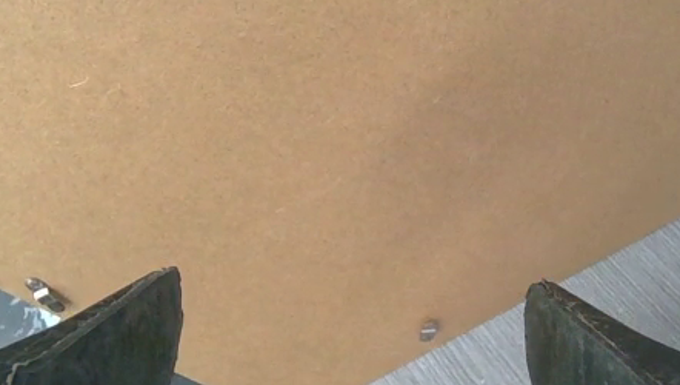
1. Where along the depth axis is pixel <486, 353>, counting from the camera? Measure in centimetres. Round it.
37 centimetres
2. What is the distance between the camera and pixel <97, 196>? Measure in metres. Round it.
0.27 metres
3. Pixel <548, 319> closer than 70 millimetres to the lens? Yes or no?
No
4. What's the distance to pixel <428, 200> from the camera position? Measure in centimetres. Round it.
30 centimetres
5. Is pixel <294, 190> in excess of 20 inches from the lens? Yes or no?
No
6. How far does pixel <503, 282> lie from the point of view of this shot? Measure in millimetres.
348 millimetres
